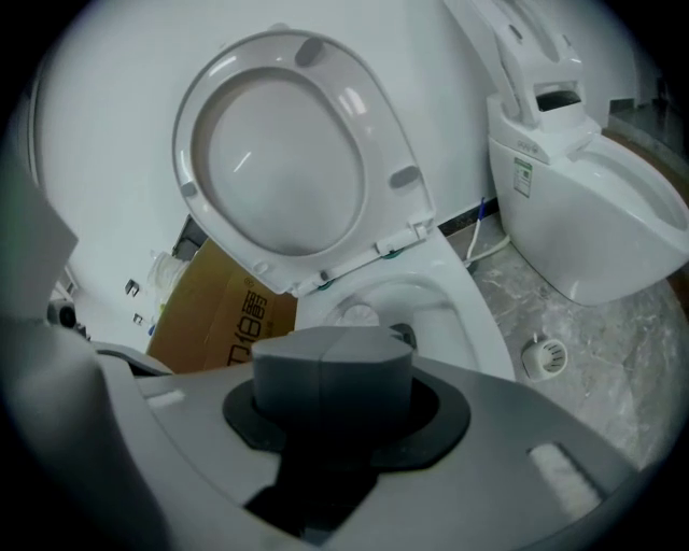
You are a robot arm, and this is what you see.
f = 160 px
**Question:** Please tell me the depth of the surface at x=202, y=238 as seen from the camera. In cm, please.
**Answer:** 40.4 centimeters

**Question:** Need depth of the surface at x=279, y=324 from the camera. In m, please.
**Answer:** 0.517 meters

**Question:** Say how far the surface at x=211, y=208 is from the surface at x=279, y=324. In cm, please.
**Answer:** 41.5 centimeters

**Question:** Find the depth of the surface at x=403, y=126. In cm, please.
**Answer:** 14.8 centimeters

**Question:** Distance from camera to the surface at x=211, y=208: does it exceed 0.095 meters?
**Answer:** Yes

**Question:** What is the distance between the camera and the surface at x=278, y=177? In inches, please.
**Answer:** 8.1 inches

